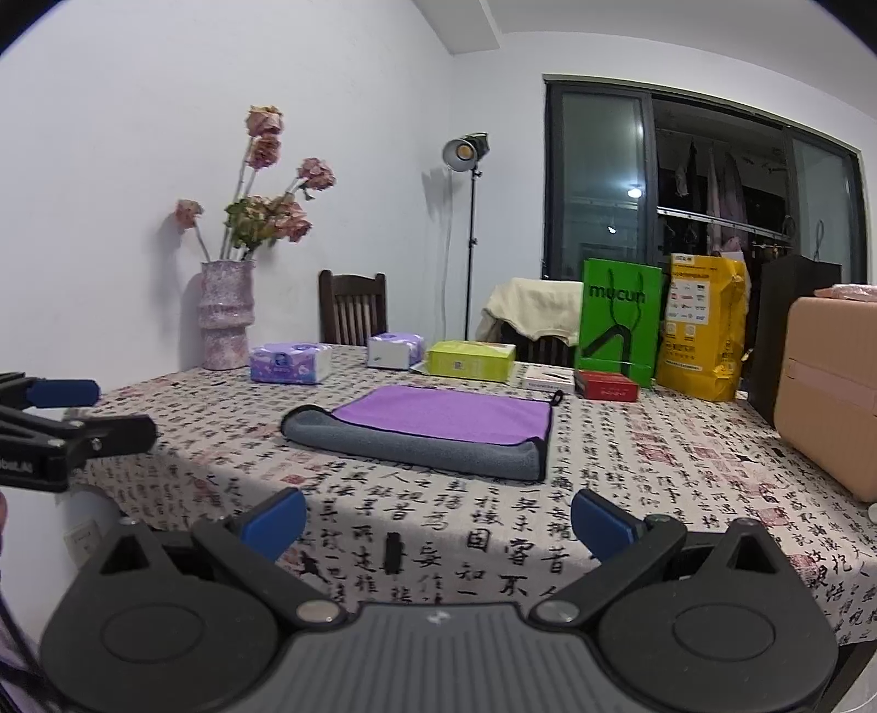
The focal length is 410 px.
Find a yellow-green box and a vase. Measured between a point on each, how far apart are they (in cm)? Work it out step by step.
Yellow-green box: pixel (464, 360), depth ≈ 80.9 cm
Vase: pixel (226, 303), depth ≈ 76.9 cm
Offset across the image ≈ 52.0 cm
Depth offset = 80.9 − 76.9 = 4.0 cm
Straight-line distance = √(offset across the image² + depth offset²) = √(52.0² + 4.0²) = 52.2 cm
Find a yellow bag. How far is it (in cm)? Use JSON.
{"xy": [705, 320], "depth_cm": 72.1}
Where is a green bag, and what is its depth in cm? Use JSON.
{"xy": [622, 293], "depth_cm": 79.4}
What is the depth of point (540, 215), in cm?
212.5
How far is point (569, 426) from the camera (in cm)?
55.4
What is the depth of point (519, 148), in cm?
206.0
